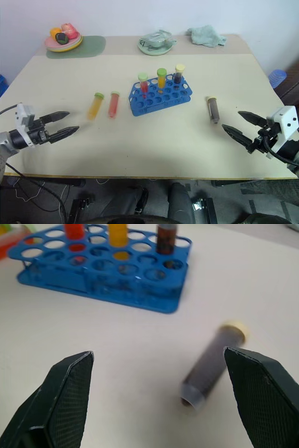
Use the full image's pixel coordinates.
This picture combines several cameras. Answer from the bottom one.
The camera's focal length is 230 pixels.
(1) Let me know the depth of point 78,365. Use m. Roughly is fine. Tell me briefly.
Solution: Seen from the camera, point 78,365 lies at a depth of 0.08 m.
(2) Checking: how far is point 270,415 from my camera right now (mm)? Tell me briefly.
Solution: From where the picture was taken, point 270,415 is about 69 mm away.
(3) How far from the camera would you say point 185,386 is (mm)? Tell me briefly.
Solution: The depth of point 185,386 is 186 mm.
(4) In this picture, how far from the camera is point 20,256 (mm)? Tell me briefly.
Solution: Seen from the camera, point 20,256 lies at a depth of 297 mm.
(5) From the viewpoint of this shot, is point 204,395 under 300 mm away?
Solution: yes
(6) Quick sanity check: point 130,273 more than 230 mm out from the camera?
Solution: yes
